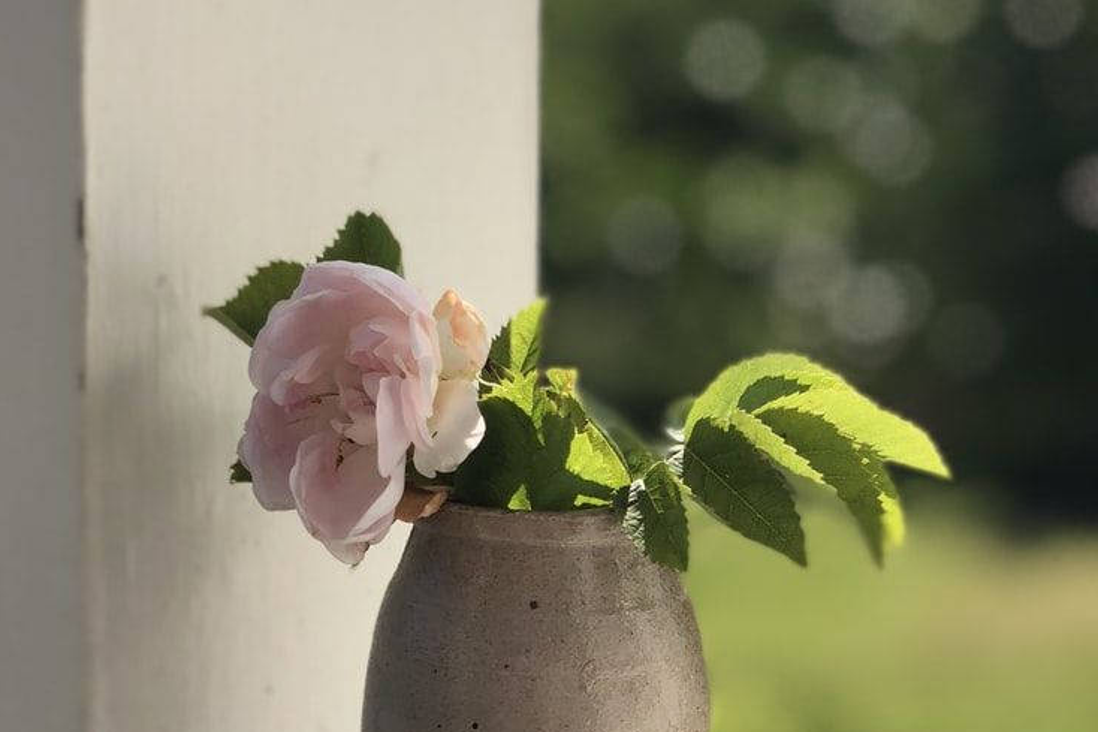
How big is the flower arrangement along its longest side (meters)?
0.171
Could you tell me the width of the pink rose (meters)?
0.054
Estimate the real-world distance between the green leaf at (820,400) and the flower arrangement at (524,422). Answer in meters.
0.067
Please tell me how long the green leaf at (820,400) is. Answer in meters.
0.054
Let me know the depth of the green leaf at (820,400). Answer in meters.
0.705
